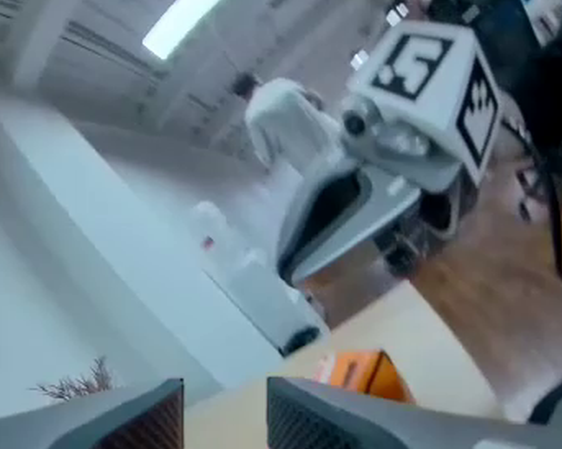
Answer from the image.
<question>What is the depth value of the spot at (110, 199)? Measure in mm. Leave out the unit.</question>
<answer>1032</answer>
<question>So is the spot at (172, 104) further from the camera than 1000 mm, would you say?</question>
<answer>yes</answer>
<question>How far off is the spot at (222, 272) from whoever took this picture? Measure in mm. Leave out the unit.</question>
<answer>1485</answer>
